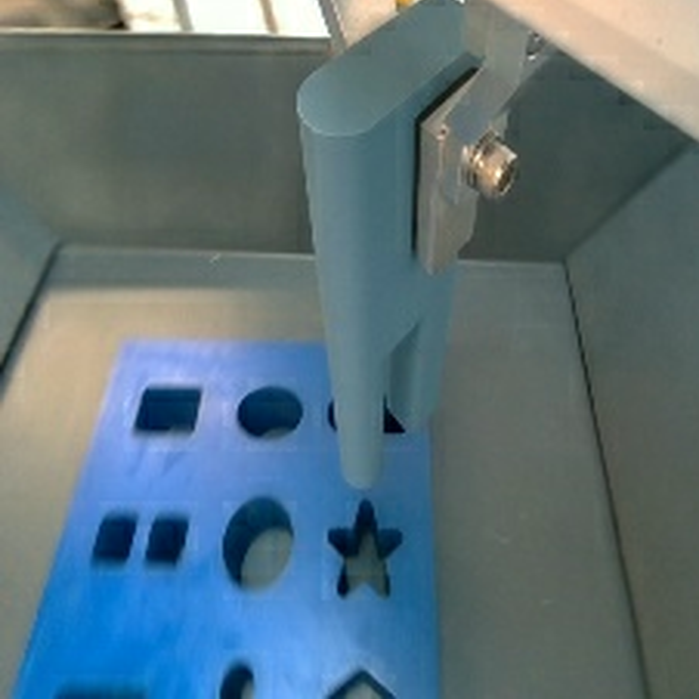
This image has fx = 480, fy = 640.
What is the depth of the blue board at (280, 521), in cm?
29.8
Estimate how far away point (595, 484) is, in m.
0.364
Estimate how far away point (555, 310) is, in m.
0.437
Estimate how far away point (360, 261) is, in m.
0.133
